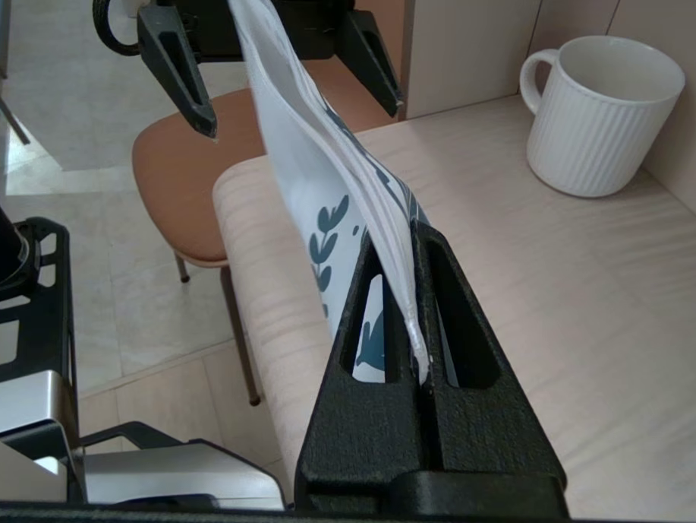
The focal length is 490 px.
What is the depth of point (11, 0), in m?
2.674
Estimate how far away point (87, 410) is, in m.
1.134
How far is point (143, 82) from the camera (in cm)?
209.6
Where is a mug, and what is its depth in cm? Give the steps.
Position in the image: (598, 116)
Edges: (543, 182), (626, 39)
Size in the image = √((626 - 543)² + (182 - 39)²) = 165 px
True size ≈ 12.8 cm
Distance from the camera = focal length · true size / size in the image = 490 · 12.8 / 165 = 38.0 cm
